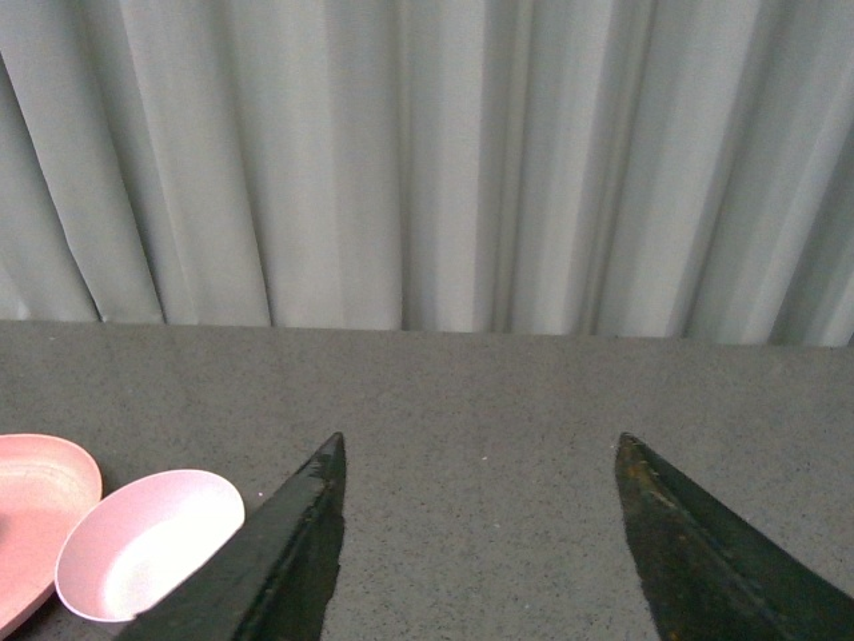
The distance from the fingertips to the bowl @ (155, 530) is 40.9 cm.
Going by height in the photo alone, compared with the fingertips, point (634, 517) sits lower.
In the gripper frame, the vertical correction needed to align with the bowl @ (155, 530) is 27.7 cm down.
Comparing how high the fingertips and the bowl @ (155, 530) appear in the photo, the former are higher.
